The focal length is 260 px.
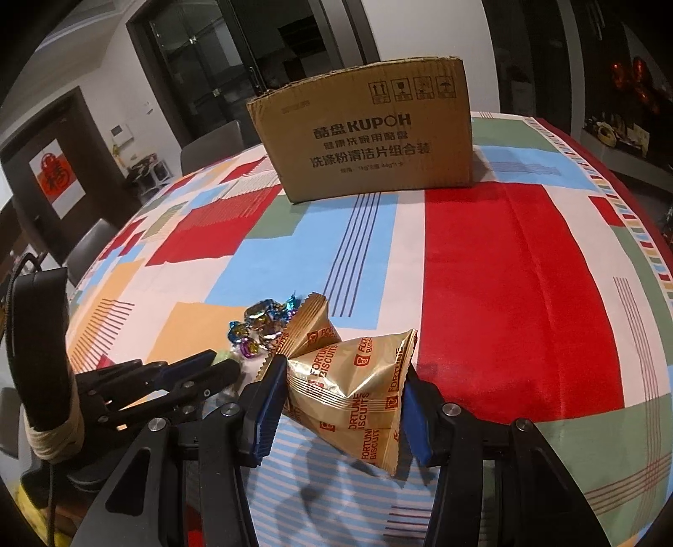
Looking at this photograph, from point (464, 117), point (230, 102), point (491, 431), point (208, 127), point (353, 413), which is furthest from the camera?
point (208, 127)

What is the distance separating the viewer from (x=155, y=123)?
52.27 inches

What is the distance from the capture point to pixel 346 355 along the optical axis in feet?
0.344

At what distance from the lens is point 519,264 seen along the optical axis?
173 millimetres

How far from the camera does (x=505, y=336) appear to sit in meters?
0.142

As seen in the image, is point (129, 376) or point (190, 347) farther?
point (190, 347)

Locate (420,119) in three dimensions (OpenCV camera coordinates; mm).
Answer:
(78, -165, 204)

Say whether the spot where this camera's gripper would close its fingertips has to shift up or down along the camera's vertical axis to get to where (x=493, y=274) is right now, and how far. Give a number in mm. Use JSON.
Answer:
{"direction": "up", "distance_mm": 48}

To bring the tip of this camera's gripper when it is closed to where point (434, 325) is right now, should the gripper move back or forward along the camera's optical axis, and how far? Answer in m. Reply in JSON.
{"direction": "forward", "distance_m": 0.035}

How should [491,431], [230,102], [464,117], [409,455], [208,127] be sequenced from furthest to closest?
[208,127] > [230,102] > [464,117] > [409,455] > [491,431]

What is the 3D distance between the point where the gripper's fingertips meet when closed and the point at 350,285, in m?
0.088

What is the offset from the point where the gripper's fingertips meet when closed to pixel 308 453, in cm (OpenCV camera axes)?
(-2.0, 6.0, 0.2)

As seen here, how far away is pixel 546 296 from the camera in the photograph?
0.484 feet

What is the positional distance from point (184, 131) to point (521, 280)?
87.44 inches

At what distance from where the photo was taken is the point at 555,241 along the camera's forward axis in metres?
0.174

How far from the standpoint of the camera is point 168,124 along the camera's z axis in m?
1.340

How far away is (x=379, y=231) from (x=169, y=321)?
0.249 meters

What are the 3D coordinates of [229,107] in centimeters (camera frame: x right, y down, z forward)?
(-76.0, -124.8, 133.2)

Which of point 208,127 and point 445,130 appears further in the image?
point 208,127

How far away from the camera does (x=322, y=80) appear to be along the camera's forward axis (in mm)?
188

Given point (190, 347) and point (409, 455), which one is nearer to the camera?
point (409, 455)

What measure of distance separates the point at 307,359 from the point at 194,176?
3.013 feet

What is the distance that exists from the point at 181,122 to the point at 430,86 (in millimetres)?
2090

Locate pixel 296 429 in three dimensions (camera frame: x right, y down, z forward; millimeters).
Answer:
(-27, 86, 143)

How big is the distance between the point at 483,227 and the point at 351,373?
0.627ft

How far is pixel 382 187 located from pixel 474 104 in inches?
48.95

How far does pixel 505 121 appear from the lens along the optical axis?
399mm
